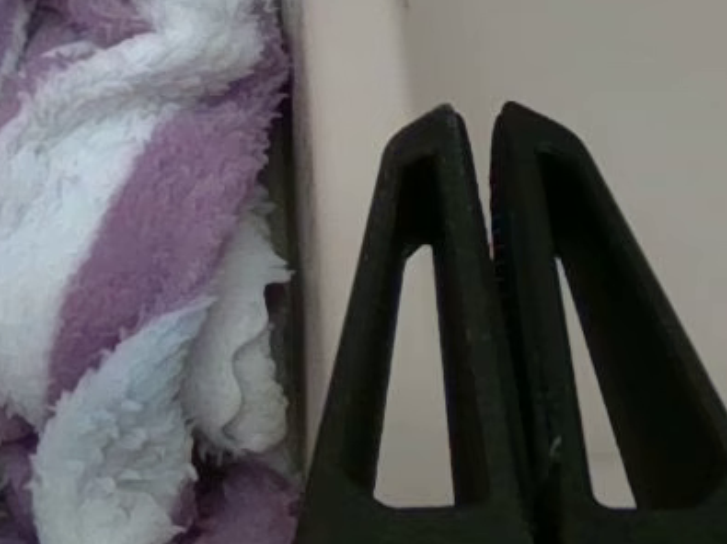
Operator: Which is closest to the camera between the surface at (x=549, y=50) and the surface at (x=317, y=127)?
Robot: The surface at (x=317, y=127).
Operator: I want to know how far the surface at (x=623, y=17) is from the camera. [centimeters]
Robot: 36 cm.
Operator: If I'm looking through this camera, how far away is the surface at (x=70, y=539)? [centimeters]
Robot: 16 cm.
